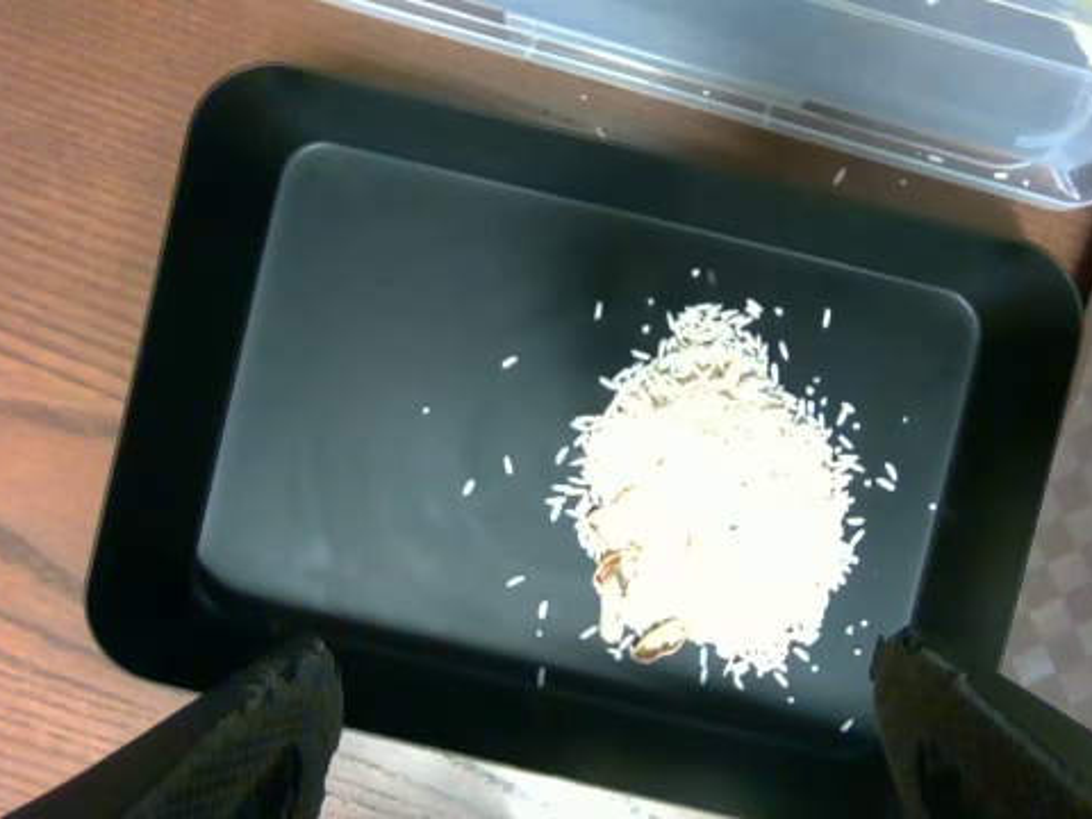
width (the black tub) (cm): 19.1
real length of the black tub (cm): 27.3
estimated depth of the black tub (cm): 25.2
